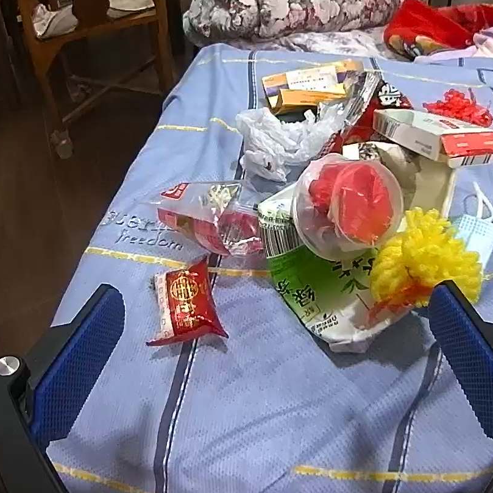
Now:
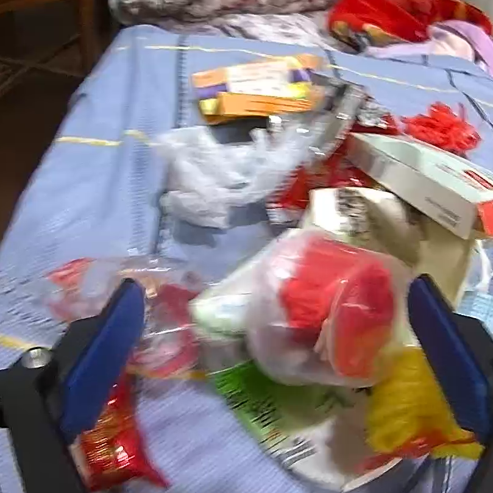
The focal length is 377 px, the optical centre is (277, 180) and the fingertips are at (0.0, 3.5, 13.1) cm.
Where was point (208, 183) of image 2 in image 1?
[271, 144]
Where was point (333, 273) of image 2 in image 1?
[337, 171]
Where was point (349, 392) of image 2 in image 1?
[363, 278]
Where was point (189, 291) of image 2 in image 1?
[256, 216]
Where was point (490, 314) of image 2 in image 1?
[475, 230]
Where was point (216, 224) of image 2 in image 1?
[278, 177]
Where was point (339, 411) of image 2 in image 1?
[357, 292]
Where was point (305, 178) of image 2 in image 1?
[341, 142]
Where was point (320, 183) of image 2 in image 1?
[349, 142]
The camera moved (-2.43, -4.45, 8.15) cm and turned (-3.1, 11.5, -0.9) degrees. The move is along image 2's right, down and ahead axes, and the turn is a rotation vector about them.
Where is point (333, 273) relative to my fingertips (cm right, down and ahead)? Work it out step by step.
In image 1: (337, 171)
Lens distortion: small
Without the rotation = (337, 171) rotated by (3.1, -11.5, 0.9) degrees = (261, 151)
Shift in y = 151 - 273 = -122 px
Pixels from centre = 151 - 180 = -29 px
Depth = (focal length * move down - pixels from centre * move ahead) / shift = (377 * (-4.45) - (-29) * 8.15) / (-122) = (-1677.65 - (-236.35)) / (-122) = -1441.3 / (-122) = 11.8 cm
Right of the camera = (x - centre x) * depth / focal length = (333 - 277) * 11.8 / 377 = 1.8 cm
Down from the camera = (y - centre y) * depth / focal length = (273 - 180) * 11.8 / 377 = 2.9 cm
Offset = (right, down, depth) - fingertips = (1.8, 2.9, 11.8) - (0.0, 3.5, 13.1) = (1.8, -0.6, -1.3) cm
Between the fingers? yes
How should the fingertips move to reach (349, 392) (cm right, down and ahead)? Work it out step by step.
In image 1: (363, 278)
Lens distortion: too large to triangulate
Depth by eye ≈ 13.8 cm
Right of the camera ≈ 3.0 cm
Down from the camera ≈ 8.9 cm
Offset = (right, down, depth) - fingertips = (3.0, 8.9, 13.8) - (0.0, 3.5, 13.1) = (3.0, 5.4, 0.7) cm
Between the fingers? no
